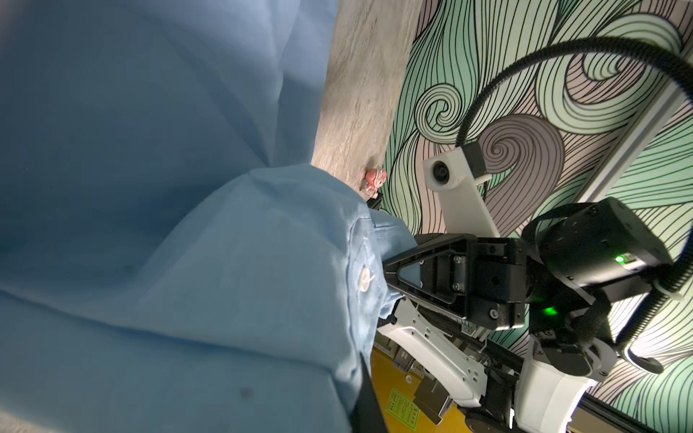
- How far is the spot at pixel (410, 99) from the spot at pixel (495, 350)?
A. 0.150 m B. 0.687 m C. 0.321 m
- B
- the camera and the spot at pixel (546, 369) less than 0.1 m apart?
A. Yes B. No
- B
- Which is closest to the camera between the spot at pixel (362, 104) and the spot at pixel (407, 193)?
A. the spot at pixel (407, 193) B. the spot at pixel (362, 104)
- B
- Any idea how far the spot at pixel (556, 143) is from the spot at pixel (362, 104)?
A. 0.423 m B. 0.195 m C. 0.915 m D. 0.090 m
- A
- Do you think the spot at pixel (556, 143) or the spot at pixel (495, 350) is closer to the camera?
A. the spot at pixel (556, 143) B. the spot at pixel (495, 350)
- A
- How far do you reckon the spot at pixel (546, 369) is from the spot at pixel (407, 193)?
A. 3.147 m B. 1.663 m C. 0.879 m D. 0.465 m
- D
